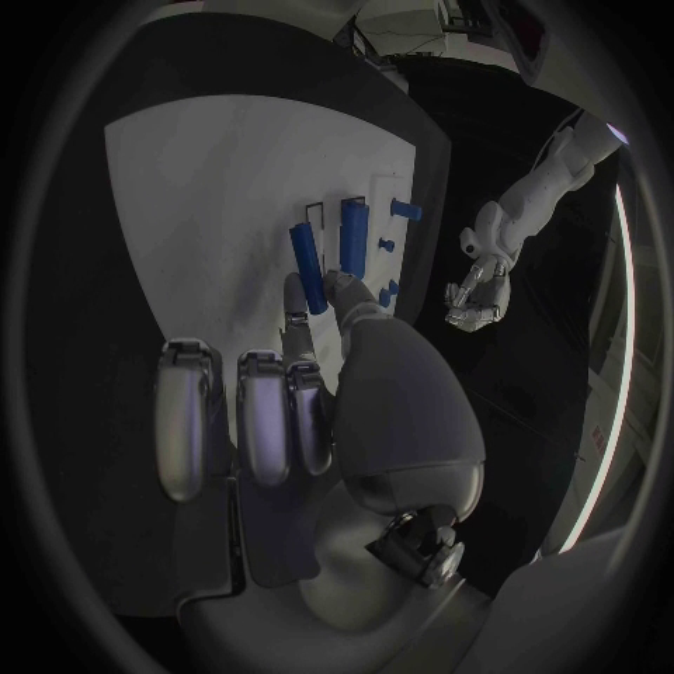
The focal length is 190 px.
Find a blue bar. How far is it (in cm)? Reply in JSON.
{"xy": [354, 216], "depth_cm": 14.6}
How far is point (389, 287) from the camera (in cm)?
32.5
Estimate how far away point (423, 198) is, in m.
0.358
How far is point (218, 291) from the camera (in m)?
0.107
